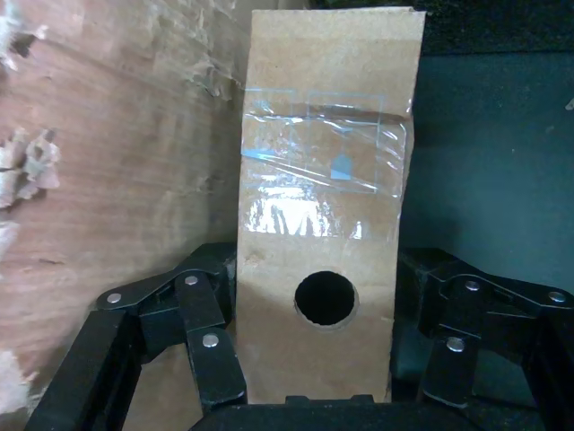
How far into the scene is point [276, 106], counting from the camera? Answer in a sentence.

Point [276, 106] lies at roughly 12.8 cm from the camera.

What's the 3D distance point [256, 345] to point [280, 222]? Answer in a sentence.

The direct distance between point [256, 345] and point [280, 222] works out to 4.3 cm.

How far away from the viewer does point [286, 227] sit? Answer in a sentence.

Point [286, 227] lies at roughly 13.0 cm from the camera.

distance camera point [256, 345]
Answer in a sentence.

From the lens, point [256, 345] is about 13.3 cm away.

